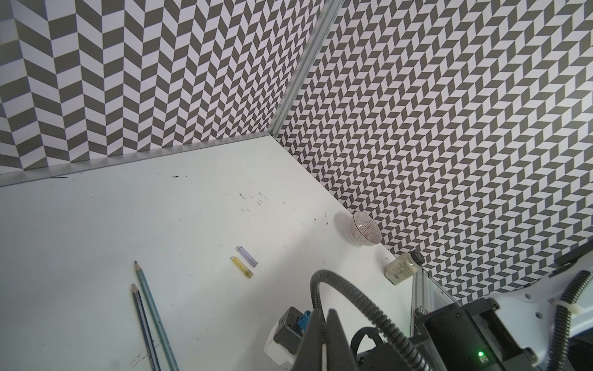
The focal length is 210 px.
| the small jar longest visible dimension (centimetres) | 11.7 |
